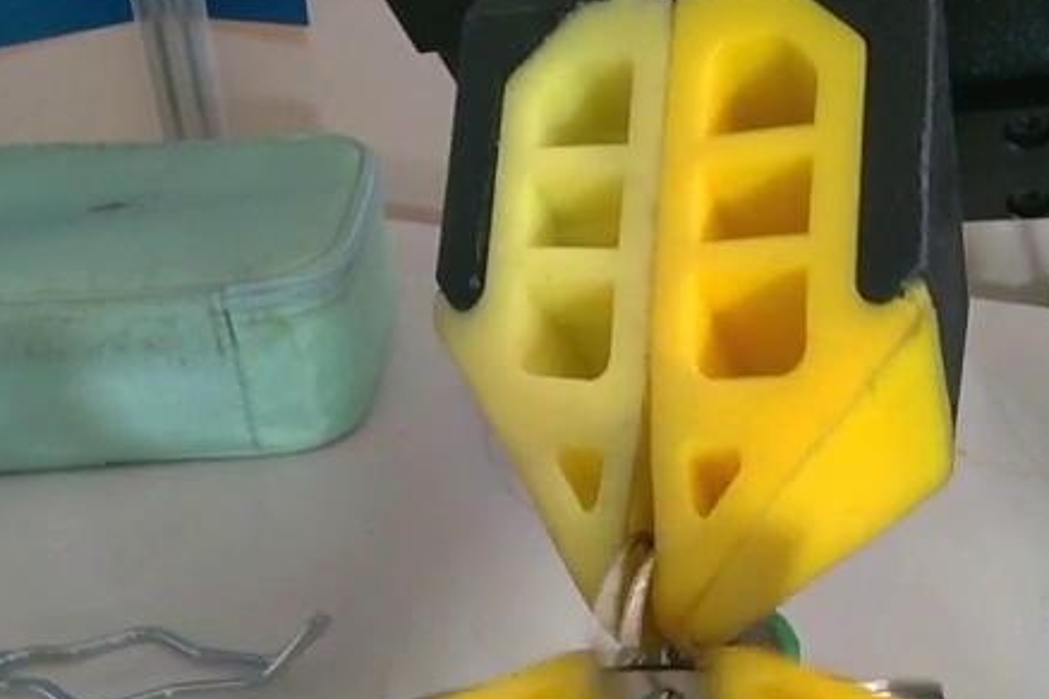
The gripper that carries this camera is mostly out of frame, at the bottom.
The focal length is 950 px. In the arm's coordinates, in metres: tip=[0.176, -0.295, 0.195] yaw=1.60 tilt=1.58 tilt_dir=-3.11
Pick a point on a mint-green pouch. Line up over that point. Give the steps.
Mint-green pouch: at (92, 305)
Where the gripper would land: (659, 696)
Offset right in the image ≈ -0.239 m
Offset up in the image ≈ 0.299 m
Image right, in the arm's axes = (cos(yaw), sin(yaw)) = (cos(1.60), sin(1.60)) = (-0.029, 1.000)
Image up, in the arm's axes = (-sin(yaw), cos(yaw)) = (-1.000, -0.029)
Move = offset right × image right + offset up × image up = -0.239 × (-0.029, 1.000) + 0.299 × (-1.000, -0.029) = (-0.292, -0.248) m
Goal = tip + move = (0.176, -0.295) + (-0.292, -0.248) = (-0.116, -0.543) m
Length of the move = √((-0.292)² + (-0.248)²) = 0.383 m
Lined up before the move (within 0.02 m)? 0.383 ≥ 0.02, so no
